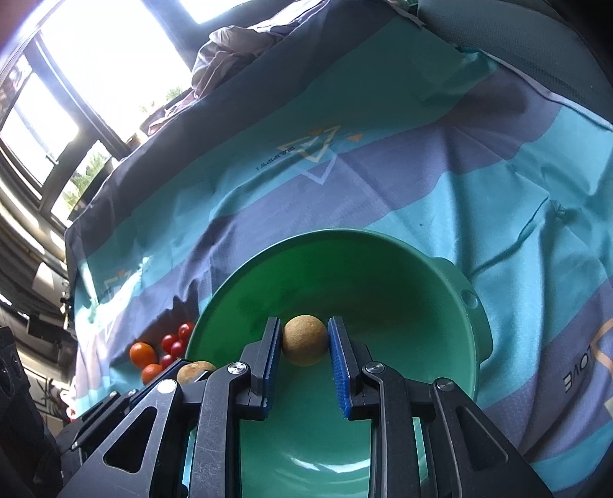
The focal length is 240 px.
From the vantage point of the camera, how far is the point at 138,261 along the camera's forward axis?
47.0 centimetres

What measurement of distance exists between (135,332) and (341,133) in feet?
1.702

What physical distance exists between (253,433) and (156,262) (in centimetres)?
41.0

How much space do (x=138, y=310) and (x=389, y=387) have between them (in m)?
0.472

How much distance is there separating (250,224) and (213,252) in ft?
0.233

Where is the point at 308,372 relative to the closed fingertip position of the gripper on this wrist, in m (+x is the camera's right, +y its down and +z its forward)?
(0.002, 0.061, 0.067)

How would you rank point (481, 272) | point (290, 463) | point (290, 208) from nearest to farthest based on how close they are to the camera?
point (290, 463)
point (481, 272)
point (290, 208)

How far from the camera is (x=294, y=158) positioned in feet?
1.297

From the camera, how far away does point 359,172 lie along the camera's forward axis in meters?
0.319

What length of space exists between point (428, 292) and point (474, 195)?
0.189 meters

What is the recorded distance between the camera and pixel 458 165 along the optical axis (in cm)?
26.0

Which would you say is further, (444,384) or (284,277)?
(284,277)

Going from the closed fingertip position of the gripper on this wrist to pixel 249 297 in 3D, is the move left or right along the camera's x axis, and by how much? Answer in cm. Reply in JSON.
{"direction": "left", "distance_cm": 5.4}

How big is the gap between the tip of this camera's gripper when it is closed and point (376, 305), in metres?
0.087

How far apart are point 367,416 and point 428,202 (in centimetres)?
25.0

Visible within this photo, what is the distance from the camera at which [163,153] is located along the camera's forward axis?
45.9cm

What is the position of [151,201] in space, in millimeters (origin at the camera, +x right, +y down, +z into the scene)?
(-382, -151, 479)

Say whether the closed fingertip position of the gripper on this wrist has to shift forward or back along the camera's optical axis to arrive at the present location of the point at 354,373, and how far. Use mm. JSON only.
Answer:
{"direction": "back", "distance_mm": 54}

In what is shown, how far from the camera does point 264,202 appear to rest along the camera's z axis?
14.41 inches

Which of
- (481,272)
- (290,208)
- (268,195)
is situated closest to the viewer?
(481,272)

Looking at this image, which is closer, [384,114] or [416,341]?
[416,341]

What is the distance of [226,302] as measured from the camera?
20.1 cm

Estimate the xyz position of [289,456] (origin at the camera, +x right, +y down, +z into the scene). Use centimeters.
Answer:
(-1.4, 16.3, 15.0)

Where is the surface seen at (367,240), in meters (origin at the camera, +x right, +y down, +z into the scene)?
(0.044, -0.016, 0.164)

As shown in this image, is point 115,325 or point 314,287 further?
point 115,325

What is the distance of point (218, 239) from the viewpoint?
35.4cm

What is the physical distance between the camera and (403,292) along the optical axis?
164mm
